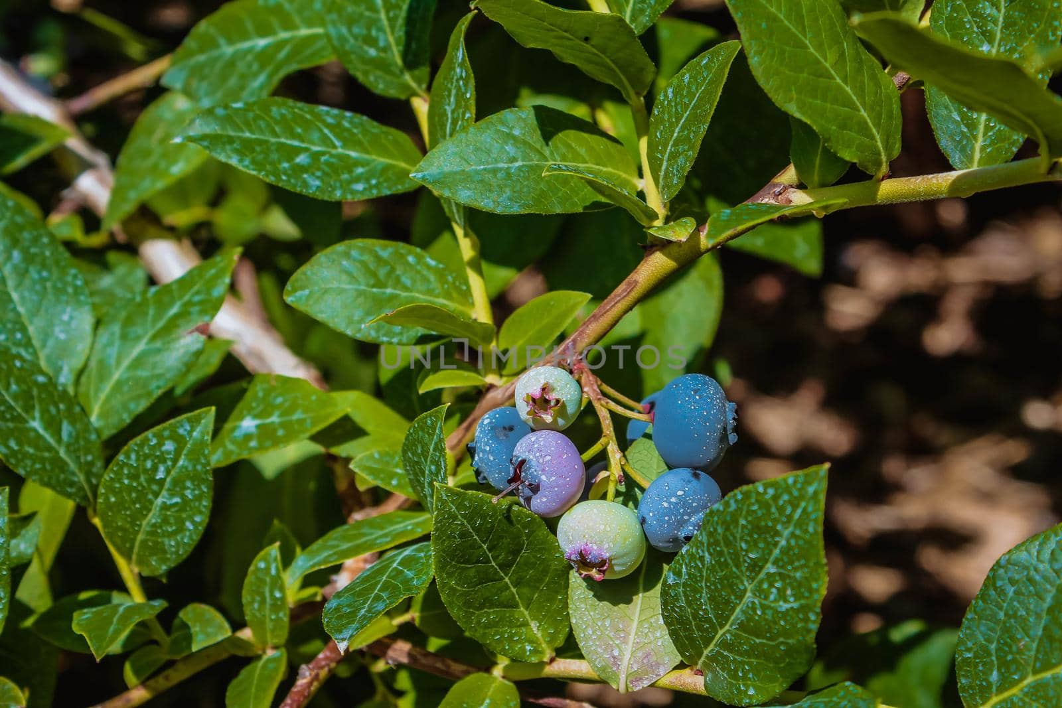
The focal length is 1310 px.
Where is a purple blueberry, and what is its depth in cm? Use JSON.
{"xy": [693, 423], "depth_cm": 18.1}
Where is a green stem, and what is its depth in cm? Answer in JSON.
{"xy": [460, 233], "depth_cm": 22.0}
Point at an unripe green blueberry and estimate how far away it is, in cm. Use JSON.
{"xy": [601, 539], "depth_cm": 17.6}
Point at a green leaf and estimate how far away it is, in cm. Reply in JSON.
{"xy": [308, 148], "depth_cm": 21.8}
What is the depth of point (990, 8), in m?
0.177
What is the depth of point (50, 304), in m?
0.230
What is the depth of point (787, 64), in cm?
17.3
